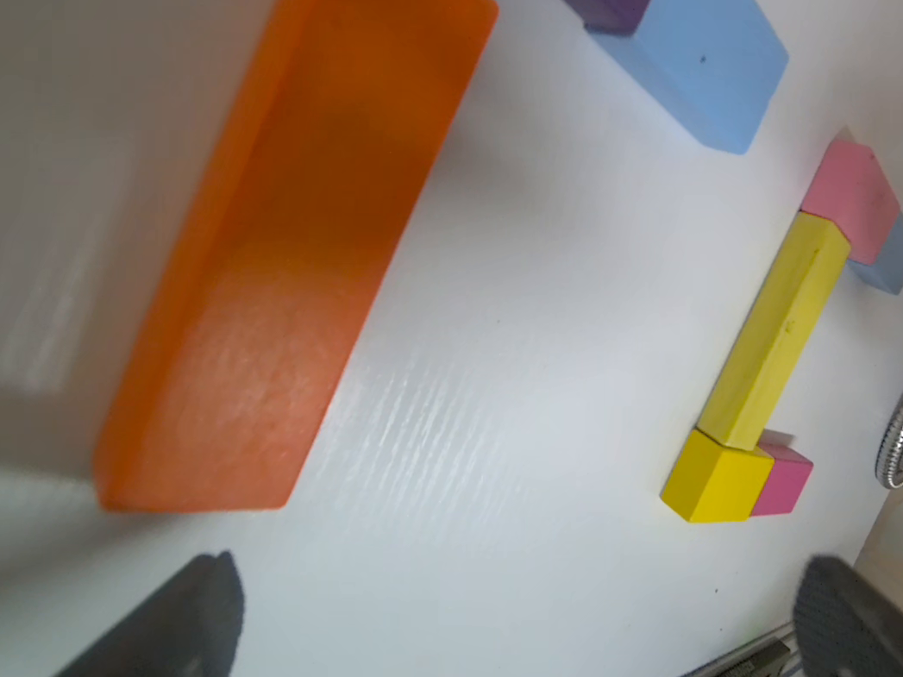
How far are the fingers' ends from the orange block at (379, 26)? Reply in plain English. The orange block at (379, 26) lies roughly 86 mm from the fingertips.
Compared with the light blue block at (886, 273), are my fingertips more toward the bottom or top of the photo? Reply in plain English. The fingertips are closer to the bottom edge than the light blue block at (886, 273).
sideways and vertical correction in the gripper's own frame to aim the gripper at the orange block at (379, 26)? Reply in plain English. To center the orange block at (379, 26) on the tool axis, the gripper moves 21 mm left and 78 mm up.
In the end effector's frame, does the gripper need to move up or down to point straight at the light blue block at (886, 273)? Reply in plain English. In the gripper's own frame, pointing straight at the light blue block at (886, 273) requires the gripper to move down.
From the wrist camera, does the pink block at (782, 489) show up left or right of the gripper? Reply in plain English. In this image, the pink block at (782, 489) sits on the gripper's right.
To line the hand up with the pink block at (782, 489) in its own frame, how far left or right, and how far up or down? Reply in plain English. The in-plane displacement from the gripper axis to the pink block at (782, 489) amounts to 126 mm right and 129 mm down.
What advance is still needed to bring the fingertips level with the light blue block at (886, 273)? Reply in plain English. Depth-wise, along the approach, the light blue block at (886, 273) lies in front of the fingers by 178 mm.
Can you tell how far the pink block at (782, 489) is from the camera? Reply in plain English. The z-distance from the camera to the pink block at (782, 489) is 277 mm.
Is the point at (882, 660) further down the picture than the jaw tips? Yes.
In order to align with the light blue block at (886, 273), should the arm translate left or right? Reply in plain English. To bring the tool in line with the light blue block at (886, 273), nudge it right.
